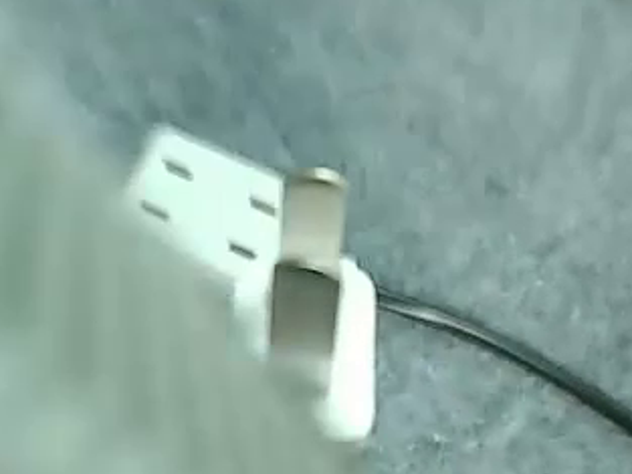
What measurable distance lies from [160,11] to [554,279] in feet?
0.407

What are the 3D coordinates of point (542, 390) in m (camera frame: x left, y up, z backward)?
(-0.056, -0.038, -0.221)

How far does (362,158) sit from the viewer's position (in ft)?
0.778

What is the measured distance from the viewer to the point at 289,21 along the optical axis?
9.76 inches

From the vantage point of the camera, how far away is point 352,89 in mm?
243

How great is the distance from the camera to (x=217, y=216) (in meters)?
0.214

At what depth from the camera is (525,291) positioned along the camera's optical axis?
8.96 inches

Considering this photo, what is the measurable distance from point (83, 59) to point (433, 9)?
92 mm

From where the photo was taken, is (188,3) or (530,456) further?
(188,3)

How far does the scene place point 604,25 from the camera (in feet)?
0.816

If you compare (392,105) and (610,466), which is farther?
(392,105)

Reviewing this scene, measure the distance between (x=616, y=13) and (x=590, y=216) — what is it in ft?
0.190

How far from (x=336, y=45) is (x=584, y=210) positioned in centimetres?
7.8

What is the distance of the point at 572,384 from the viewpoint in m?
0.219

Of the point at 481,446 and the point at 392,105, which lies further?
the point at 392,105

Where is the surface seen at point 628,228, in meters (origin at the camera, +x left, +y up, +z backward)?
(-0.080, 0.002, -0.232)

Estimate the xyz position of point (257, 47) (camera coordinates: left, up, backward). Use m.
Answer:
(0.015, 0.049, -0.246)

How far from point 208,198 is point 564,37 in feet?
0.349

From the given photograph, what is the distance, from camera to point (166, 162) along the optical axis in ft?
0.712

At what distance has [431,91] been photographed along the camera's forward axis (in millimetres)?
243

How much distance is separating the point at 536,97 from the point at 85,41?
11.8cm
